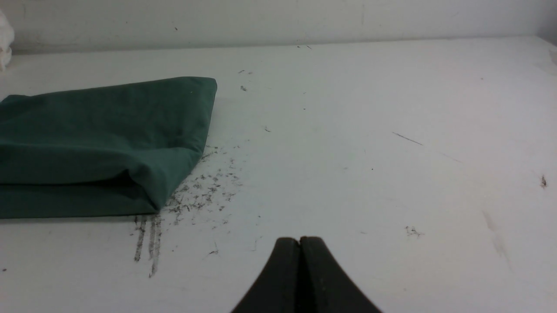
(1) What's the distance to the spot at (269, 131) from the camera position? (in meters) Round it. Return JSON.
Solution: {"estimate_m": 0.47}
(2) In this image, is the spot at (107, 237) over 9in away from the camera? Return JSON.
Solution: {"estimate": true}
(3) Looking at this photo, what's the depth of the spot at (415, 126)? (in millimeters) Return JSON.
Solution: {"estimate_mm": 468}
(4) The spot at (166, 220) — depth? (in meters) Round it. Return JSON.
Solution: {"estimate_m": 0.34}
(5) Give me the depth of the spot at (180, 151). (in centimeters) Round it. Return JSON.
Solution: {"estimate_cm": 38}
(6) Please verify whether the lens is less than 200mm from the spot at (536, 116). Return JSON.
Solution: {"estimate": false}
